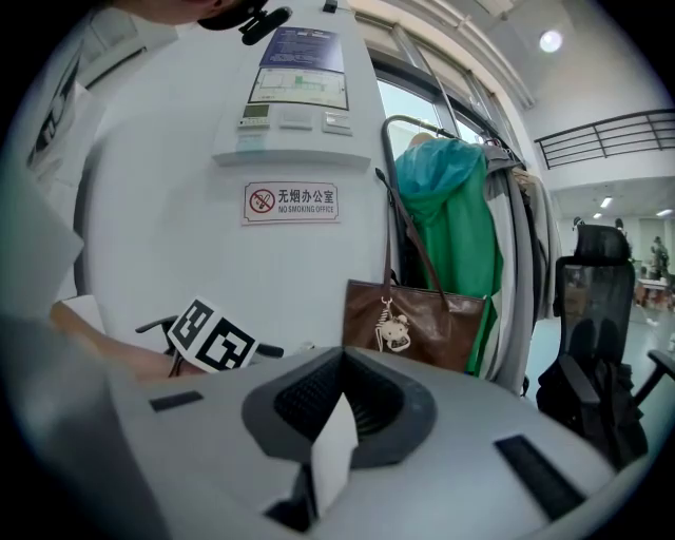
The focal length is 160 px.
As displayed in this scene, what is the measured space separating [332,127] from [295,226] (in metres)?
0.30

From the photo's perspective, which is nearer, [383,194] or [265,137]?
[265,137]

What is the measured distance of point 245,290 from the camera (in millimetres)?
363

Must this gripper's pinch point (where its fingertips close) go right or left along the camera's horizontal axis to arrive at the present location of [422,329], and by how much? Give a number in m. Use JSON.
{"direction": "right", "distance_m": 0.194}

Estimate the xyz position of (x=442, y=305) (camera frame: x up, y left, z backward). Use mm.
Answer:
(-88, -242, -342)

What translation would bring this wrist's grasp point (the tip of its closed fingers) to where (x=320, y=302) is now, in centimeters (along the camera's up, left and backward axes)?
(-3.8, 5.2, -31.6)

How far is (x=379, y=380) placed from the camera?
6.9cm

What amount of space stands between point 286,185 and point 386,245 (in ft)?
1.04

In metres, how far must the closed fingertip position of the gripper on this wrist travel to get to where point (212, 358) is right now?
0.13

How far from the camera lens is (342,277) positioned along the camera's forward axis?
1.430 feet

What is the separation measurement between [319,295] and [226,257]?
25.8 cm

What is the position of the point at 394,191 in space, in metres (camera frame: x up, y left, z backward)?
(0.214, -0.147, -0.404)

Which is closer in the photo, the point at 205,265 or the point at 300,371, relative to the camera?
the point at 300,371

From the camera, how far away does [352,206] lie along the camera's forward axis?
431 millimetres

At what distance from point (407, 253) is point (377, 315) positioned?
19.4 cm

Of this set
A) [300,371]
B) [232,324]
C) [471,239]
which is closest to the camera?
[300,371]

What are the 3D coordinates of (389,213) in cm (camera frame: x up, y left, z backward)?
(15.7, -13.6, -42.9)

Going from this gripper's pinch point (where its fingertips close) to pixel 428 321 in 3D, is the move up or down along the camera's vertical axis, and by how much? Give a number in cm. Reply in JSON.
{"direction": "down", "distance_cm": 7.1}

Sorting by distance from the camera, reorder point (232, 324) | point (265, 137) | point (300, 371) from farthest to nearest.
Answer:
point (265, 137) → point (232, 324) → point (300, 371)

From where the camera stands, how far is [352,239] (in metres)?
0.44

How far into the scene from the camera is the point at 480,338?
31.6 centimetres

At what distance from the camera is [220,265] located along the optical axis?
341 mm

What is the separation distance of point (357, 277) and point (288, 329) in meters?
0.24

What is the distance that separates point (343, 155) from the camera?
1.237 feet

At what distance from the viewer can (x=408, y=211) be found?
1.475 feet

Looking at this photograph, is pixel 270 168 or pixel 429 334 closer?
pixel 429 334

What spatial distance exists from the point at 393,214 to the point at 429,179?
0.15 m
